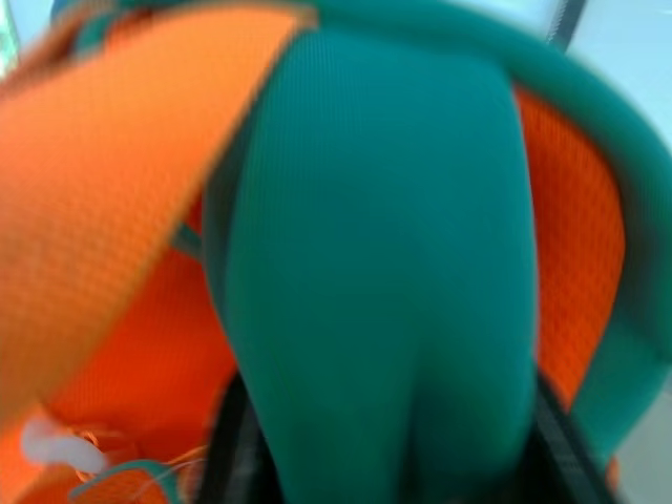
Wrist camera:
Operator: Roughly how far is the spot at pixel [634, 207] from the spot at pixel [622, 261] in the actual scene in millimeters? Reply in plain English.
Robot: approx 10 millimetres
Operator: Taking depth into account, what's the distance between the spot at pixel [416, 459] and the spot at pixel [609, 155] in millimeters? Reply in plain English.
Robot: The distance is about 58 millimetres.
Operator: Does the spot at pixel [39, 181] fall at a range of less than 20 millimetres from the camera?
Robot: nope
